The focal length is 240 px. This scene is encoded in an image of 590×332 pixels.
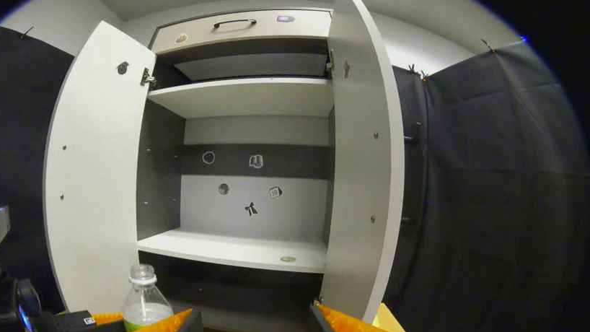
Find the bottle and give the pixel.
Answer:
(145,302)

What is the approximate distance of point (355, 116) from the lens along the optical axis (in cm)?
32.4

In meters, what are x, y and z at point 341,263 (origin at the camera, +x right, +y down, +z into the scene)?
(0.077, 0.164, 0.322)

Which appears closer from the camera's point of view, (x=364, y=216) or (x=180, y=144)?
(x=364, y=216)

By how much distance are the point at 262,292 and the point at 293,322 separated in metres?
0.180

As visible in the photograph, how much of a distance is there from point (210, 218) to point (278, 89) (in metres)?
0.482

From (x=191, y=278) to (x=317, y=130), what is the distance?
2.328 feet

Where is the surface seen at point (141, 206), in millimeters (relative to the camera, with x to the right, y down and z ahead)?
(-384, 103, 478)

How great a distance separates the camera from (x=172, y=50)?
518mm

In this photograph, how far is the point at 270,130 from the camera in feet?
2.359

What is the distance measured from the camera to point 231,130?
72.1 centimetres

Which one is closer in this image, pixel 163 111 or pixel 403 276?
pixel 163 111

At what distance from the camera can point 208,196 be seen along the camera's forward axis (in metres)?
0.687

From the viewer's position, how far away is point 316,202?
68.3cm

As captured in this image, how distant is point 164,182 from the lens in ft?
1.947

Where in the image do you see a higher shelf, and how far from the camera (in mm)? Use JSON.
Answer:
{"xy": [243, 94], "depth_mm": 576}

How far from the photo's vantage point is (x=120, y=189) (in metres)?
0.405

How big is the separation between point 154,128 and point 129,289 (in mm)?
495

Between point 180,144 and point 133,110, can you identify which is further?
point 180,144
